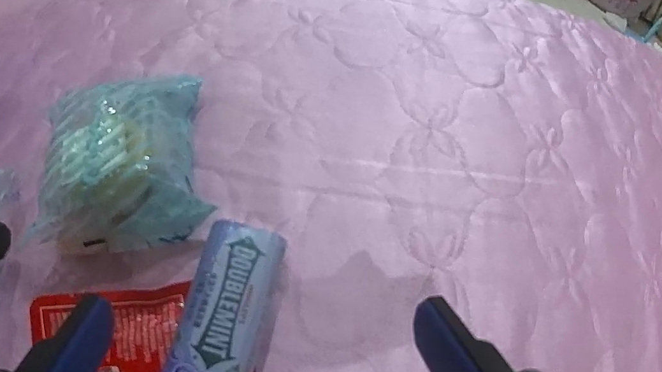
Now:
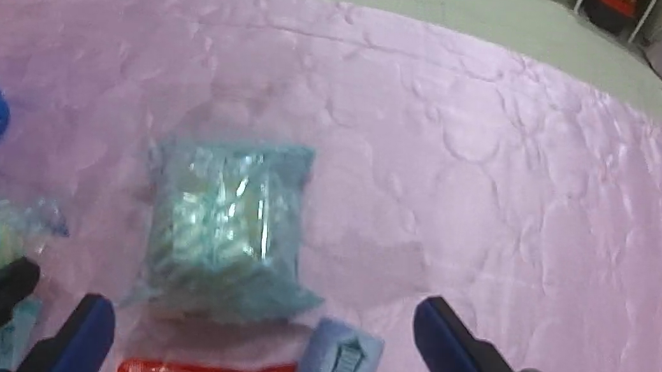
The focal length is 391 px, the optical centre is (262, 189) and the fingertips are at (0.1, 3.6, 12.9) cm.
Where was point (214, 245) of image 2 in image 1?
[96, 164]
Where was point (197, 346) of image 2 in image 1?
[105, 280]
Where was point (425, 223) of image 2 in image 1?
[323, 127]
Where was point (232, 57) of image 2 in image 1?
[129, 26]
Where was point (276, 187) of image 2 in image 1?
[154, 107]
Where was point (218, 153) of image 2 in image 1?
[102, 90]
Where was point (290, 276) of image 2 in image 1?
[175, 185]
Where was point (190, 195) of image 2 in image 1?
[77, 131]
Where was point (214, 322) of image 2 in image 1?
[117, 253]
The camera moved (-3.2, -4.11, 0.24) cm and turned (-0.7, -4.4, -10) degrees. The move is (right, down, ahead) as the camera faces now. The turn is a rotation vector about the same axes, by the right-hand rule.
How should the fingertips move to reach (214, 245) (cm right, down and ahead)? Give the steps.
Match in image 1: (96, 164)
Lens distortion: small
With the camera's turn undone = (96, 164) rotated by (0.7, 4.4, 10) degrees = (137, 135)
Shift in y = 135 - 245 = -110 px
Pixels from centre = 135 - 189 = -54 px
Depth = (focal length * move down - pixels from centre * move ahead) / shift = (391 * (-4.11) - (-54) * 0.24) / (-110) = (-1607.01 - (-12.96)) / (-110) = -1594.05 / (-110) = 14.5 cm
Right of the camera = (x - centre x) * depth / focal length = (214 - 262) * 14.5 / 391 = -1.8 cm
Down from the camera = (y - centre y) * depth / focal length = (245 - 189) * 14.5 / 391 = 2.1 cm
From the fingertips = (right, down, depth) - fingertips = (-1.8, 2.1, 14.5) - (0.1, 3.6, 12.9) = (-1.9, -1.5, 1.6) cm
Between the fingers? no
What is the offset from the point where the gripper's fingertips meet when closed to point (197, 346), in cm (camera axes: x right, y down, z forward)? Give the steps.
Match in image 1: (105, 280)
Lens distortion: large, but it mostly cancels out here
With the camera's turn undone = (105, 280) rotated by (0.7, 4.4, 10) degrees = (127, 247)
Shift in y = 247 - 346 = -99 px
Pixels from centre = 247 - 189 = 58 px
Depth = (focal length * move down - pixels from centre * move ahead) / shift = (391 * (-4.11) - 58 * 0.24) / (-99) = (-1607.01 - 13.92) / (-99) = -1620.93 / (-99) = 16.4 cm
Right of the camera ≈ -2.9 cm
Down from the camera ≈ 7.0 cm
From the fingertips = (right, down, depth) - fingertips = (-2.9, 7.0, 16.4) - (0.1, 3.6, 12.9) = (-3.0, 3.4, 3.5) cm
Between the fingers? no
